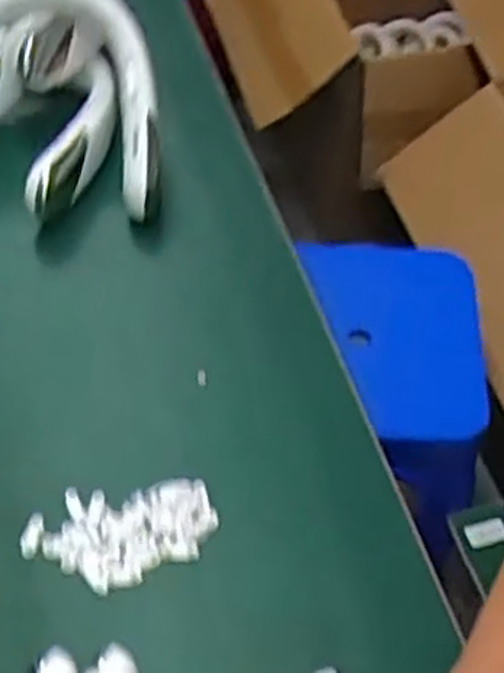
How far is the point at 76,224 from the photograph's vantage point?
2.832 ft

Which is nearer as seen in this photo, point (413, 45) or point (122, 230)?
point (122, 230)

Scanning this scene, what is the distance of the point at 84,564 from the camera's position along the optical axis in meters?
0.655

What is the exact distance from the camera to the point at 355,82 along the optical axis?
1.699 m

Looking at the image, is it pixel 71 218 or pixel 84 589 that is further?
pixel 71 218

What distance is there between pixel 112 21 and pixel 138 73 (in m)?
0.060

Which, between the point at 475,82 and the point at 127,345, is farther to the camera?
the point at 475,82

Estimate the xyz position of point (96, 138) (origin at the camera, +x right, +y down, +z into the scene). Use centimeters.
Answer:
(-14.2, -17.5, 85.5)

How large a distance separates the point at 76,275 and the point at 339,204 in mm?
1132

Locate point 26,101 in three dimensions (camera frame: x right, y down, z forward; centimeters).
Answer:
(-21.5, -22.0, 90.0)

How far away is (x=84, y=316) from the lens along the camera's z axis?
828 mm

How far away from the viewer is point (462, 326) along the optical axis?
4.123 ft

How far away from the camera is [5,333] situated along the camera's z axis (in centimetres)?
81.0

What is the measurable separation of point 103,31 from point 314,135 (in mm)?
953

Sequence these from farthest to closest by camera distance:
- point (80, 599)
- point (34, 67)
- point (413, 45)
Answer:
1. point (413, 45)
2. point (34, 67)
3. point (80, 599)

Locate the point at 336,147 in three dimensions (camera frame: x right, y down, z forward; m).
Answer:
(0.146, -0.338, 1.816)

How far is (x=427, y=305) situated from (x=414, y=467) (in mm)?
220

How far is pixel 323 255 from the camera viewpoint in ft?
4.018

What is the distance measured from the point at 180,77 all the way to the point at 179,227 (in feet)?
0.883

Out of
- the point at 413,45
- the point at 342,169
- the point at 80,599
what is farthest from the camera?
the point at 413,45

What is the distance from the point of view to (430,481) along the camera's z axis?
117.2 centimetres

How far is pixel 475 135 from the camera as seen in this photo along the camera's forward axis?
5.061ft

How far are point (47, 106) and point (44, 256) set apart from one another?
0.532 ft
